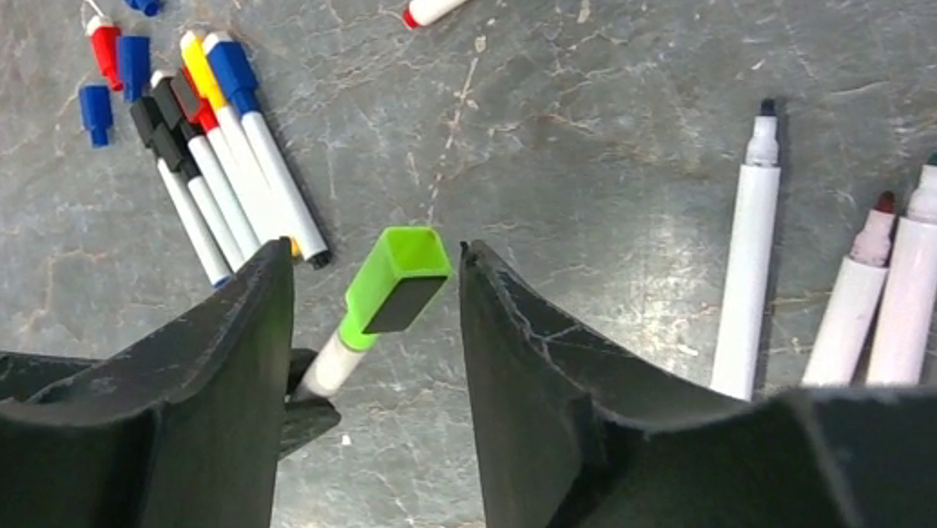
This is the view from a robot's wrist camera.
the green pen cap at pixel (x=406, y=267) physical width ... 0.015 m
depth order the green pen cap at pixel (x=406, y=267) vs the white pen barrel at pixel (x=858, y=289) - farther ... the white pen barrel
